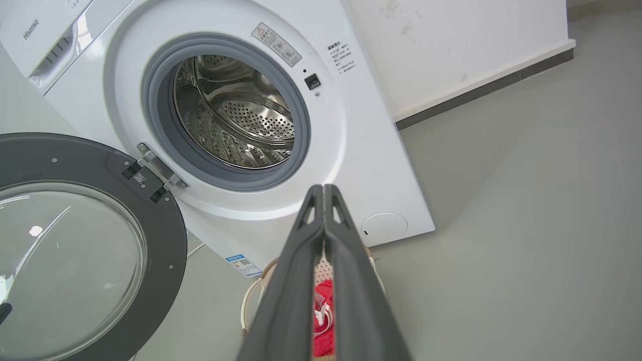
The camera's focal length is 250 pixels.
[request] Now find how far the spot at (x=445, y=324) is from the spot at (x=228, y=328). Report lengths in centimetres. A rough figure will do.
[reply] 62 centimetres
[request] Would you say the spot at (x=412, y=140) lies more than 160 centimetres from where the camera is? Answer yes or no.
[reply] no
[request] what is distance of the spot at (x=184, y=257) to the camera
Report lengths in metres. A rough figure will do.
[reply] 0.58 metres
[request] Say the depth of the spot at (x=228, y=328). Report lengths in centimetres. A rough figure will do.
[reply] 76 centimetres
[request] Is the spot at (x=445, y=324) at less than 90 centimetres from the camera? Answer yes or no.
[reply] yes
